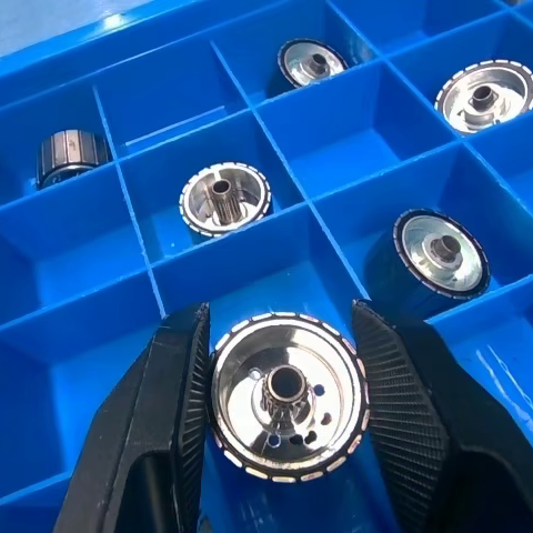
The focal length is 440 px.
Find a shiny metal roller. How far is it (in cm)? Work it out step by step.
Position in the image: (291, 411)
Endpoints: (290, 312), (290, 482)
Apparent size = 482 - 312 = 170 px
Physical size ≈ 3.7 cm
Depth = focal length * physical size / apparent size = 440 * 3.7 / 170 = 9.6 cm
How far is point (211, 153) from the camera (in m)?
0.17
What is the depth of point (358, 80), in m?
0.17
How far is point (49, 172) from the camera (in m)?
0.17
